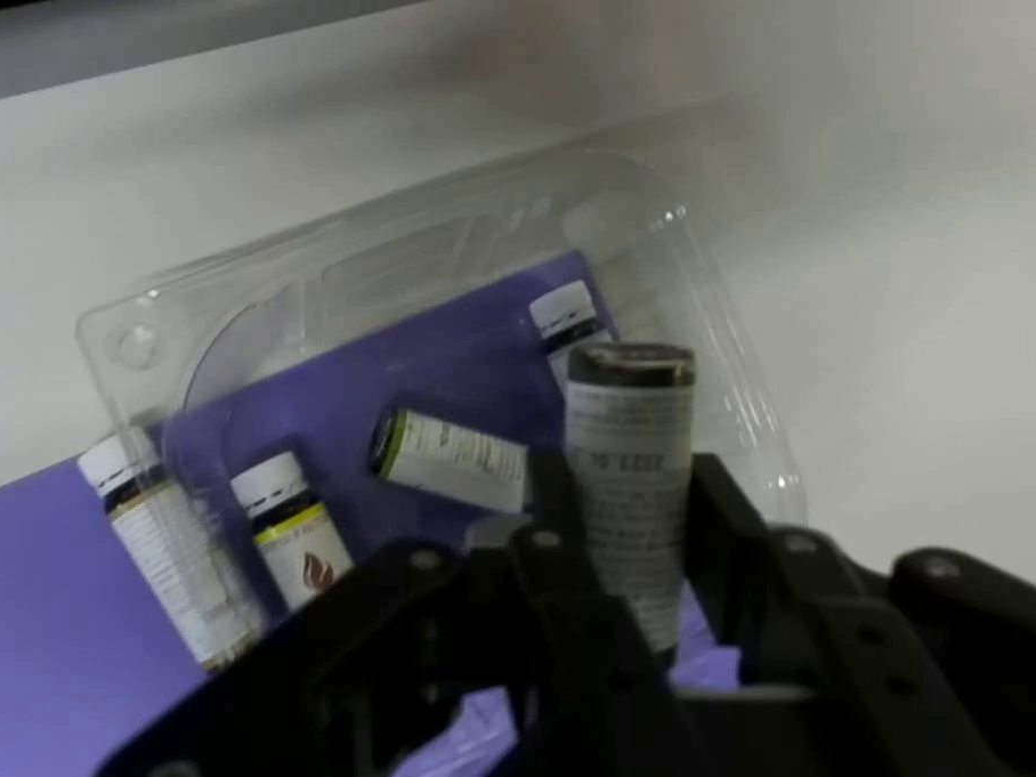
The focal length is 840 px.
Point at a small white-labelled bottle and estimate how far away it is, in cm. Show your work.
Location: (296, 537)
Edge pixels: (256, 547), (326, 511)
Size in the image = sqrt((326 - 256)**2 + (547 - 511)**2) = 79 px
True size ~ 2.4 cm
Depth = focal length * true size / size in the image = 840 * 2.4 / 79 = 25.5 cm
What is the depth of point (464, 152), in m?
0.314
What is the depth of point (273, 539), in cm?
25.7
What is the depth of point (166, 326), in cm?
27.8
